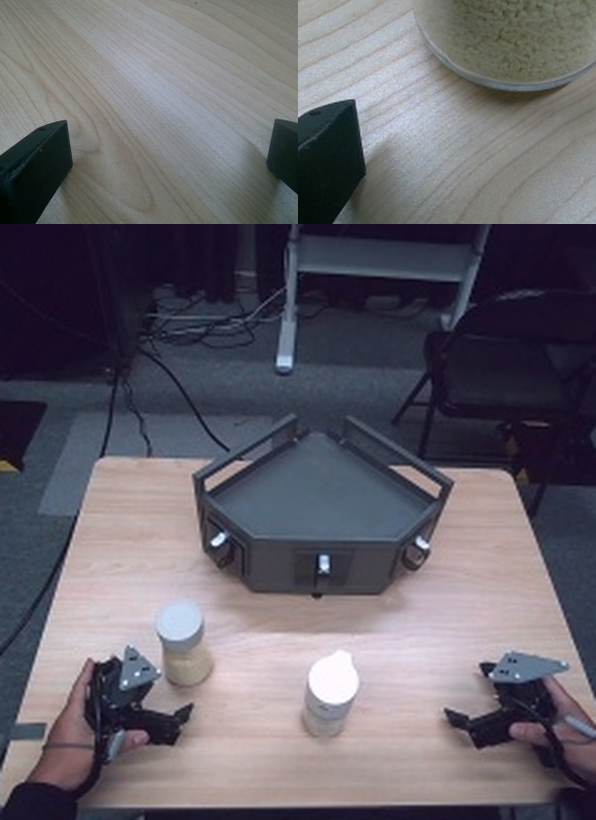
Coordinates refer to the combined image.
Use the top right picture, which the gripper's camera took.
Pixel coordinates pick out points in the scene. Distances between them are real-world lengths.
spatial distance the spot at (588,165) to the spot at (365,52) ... 94 mm
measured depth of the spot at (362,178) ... 105 mm
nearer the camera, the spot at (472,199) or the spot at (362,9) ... The spot at (472,199)
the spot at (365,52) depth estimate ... 133 mm
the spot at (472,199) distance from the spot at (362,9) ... 91 mm
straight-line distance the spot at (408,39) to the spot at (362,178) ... 59 mm
